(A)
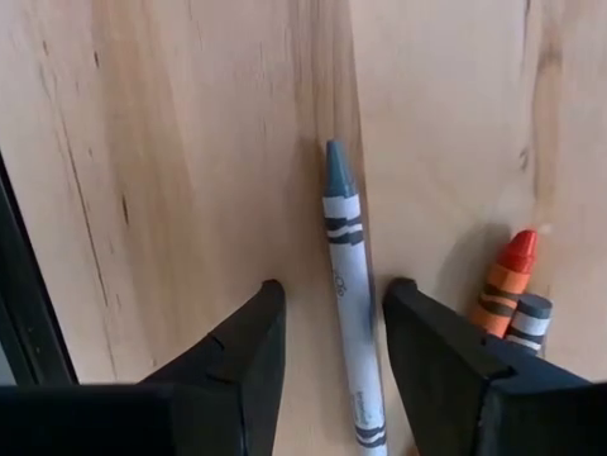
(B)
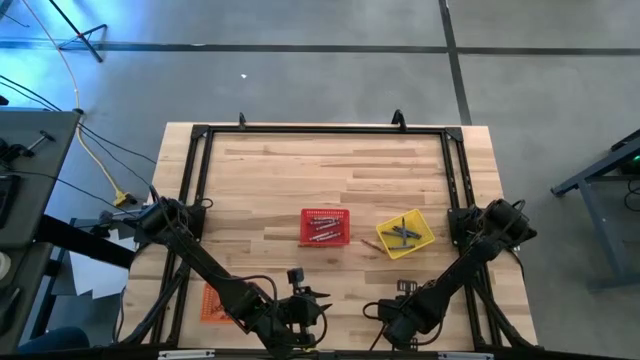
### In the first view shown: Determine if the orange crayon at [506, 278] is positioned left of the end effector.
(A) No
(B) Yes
(A) No

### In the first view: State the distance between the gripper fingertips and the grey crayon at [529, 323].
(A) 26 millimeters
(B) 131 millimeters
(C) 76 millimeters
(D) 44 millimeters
(D) 44 millimeters

